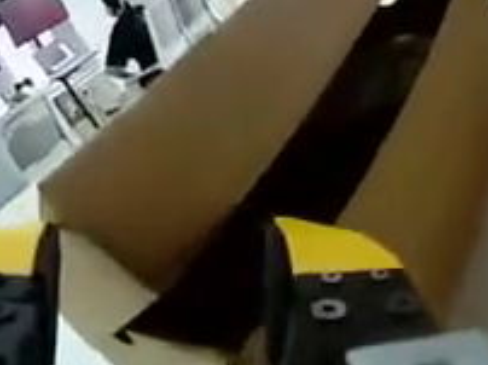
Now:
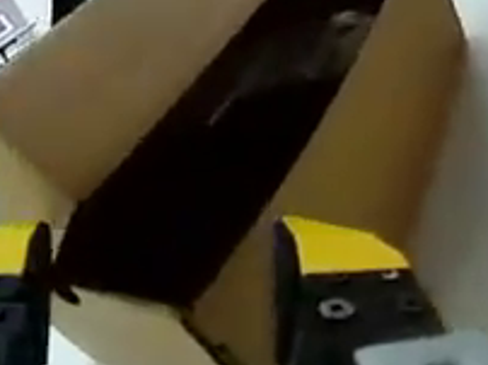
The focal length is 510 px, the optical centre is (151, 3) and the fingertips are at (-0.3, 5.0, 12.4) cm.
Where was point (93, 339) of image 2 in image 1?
out of view
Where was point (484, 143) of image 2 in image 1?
out of view
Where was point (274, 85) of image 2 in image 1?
[332, 115]
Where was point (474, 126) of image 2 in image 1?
out of view
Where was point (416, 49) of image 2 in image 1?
[474, 71]
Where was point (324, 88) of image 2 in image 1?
[383, 116]
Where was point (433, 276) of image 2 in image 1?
[486, 307]
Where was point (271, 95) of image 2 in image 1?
[329, 124]
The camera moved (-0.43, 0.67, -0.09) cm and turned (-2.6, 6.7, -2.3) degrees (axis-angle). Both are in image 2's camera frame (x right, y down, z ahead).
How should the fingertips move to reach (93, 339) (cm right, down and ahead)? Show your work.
Same point in image 1: out of view, so can't triangulate
Estimated depth ≈ 19.6 cm
Right of the camera ≈ -2.7 cm
Down from the camera ≈ 15.4 cm
From the fingertips = (right, down, depth) - fingertips = (-2.7, 15.4, 19.6) - (-0.3, 5.0, 12.4) = (-2.4, 10.4, 7.2) cm
Would closing now pinch that exact spot? no
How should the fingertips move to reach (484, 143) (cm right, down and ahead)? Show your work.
Same point in image 1: out of view, so can't triangulate
Estimated depth ≈ 22.3 cm
Right of the camera ≈ 17.8 cm
Down from the camera ≈ 7.5 cm
From the fingertips = (right, down, depth) - fingertips = (17.8, 7.5, 22.3) - (-0.3, 5.0, 12.4) = (18.1, 2.5, 9.9) cm
Would closing now pinch that exact spot? no
